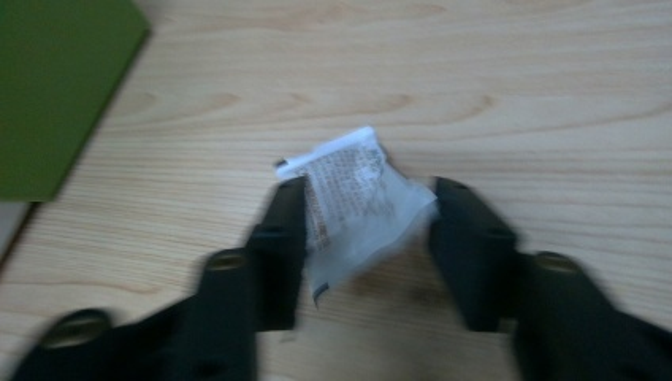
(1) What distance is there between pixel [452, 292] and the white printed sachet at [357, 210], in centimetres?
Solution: Best guess: 3.3 cm.
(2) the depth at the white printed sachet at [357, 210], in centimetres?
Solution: Maybe 9.7 cm.
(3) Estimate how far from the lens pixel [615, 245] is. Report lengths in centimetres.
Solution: I'd say 10.7 cm.
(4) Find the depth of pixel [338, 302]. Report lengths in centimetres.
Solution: 11.6 cm or so.
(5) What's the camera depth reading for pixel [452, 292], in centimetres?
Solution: 8.3 cm, roughly.
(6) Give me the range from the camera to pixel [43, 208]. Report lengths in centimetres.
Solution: That's 16.3 cm.
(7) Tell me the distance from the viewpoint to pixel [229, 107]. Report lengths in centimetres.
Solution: 16.9 cm or so.
